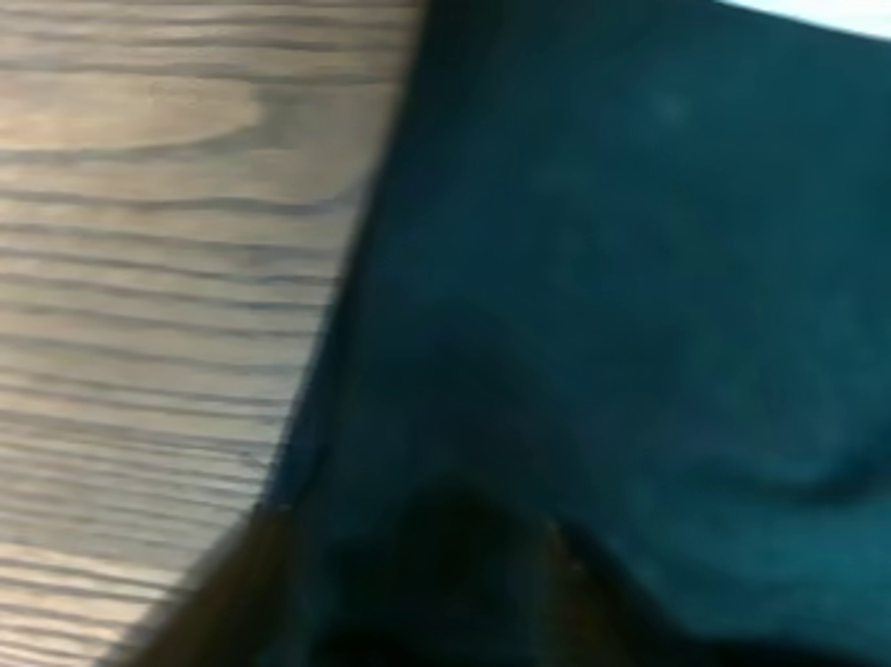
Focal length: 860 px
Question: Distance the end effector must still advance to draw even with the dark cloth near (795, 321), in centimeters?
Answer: 6.5 cm

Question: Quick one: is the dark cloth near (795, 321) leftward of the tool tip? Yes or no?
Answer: no

